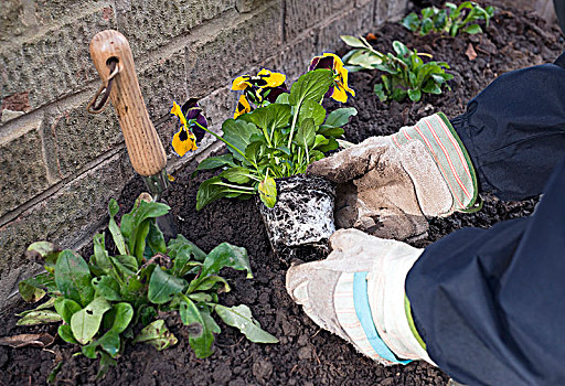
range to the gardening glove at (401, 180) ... 83.4 cm.
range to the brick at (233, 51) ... 92.7 cm.
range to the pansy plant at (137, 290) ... 71.1 cm.
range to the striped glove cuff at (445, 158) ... 82.7 cm.
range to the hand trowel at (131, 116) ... 68.5 cm.
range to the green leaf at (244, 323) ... 72.0 cm.
